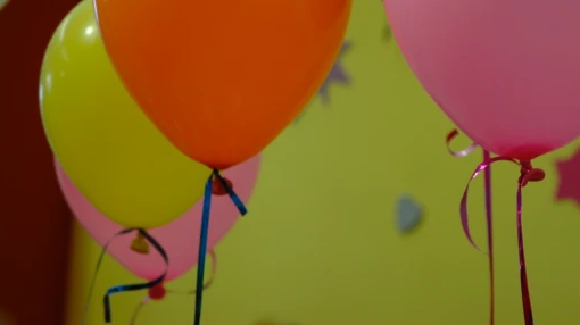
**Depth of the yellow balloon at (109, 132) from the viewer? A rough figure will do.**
From the viewpoint of this photo, the yellow balloon at (109, 132) is 1.5 m away.

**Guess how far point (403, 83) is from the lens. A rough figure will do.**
Seen from the camera, point (403, 83) lies at a depth of 2.0 m.

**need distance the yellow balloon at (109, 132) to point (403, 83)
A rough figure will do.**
The direct distance between the yellow balloon at (109, 132) and point (403, 83) works out to 0.6 m.

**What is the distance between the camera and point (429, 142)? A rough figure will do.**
Point (429, 142) appears at a camera distance of 2.0 m.

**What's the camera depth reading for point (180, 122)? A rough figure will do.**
The camera is separated from point (180, 122) by 1.3 m.

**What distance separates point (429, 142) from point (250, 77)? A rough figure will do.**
The vector from point (429, 142) to point (250, 77) has a length of 0.7 m.

